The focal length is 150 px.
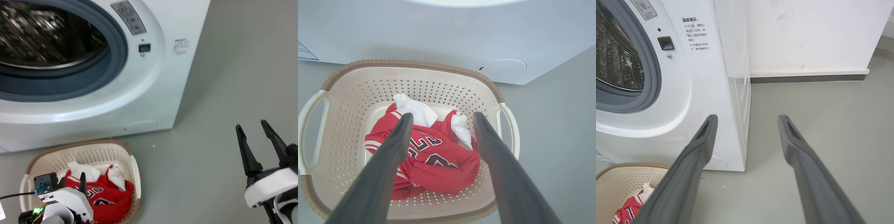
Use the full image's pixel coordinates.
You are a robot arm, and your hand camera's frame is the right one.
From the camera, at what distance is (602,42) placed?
22.17 inches

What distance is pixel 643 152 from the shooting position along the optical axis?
1.667ft

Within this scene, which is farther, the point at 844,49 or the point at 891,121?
the point at 844,49

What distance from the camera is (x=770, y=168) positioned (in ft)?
1.934

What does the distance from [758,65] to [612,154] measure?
2.626 feet

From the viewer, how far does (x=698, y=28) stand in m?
0.221

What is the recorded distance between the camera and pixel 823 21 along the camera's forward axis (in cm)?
71.0

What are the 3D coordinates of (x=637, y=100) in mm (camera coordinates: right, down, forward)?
(-259, -28, 364)

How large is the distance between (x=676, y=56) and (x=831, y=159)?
2.055ft

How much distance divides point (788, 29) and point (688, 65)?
0.666 m

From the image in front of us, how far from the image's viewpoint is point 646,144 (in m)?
0.466

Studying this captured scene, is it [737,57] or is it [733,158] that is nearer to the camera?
[737,57]

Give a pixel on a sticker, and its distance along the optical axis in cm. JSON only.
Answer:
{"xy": [695, 32], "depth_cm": 22.5}

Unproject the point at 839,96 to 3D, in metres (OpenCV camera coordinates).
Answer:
(0.520, -0.089, 0.841)

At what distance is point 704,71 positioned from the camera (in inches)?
10.64

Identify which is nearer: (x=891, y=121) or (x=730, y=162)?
(x=730, y=162)

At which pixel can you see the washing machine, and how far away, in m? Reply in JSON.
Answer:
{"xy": [695, 102], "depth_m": 0.325}

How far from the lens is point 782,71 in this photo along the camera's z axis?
91.6cm

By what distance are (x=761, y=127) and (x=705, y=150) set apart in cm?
66.3
